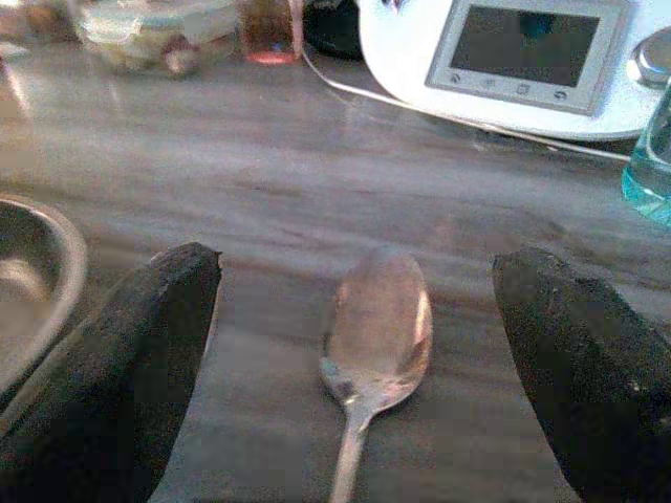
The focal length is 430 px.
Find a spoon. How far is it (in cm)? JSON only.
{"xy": [377, 321], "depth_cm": 17.4}
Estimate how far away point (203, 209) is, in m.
0.247
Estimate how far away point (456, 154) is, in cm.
31.0
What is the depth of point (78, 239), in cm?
17.7
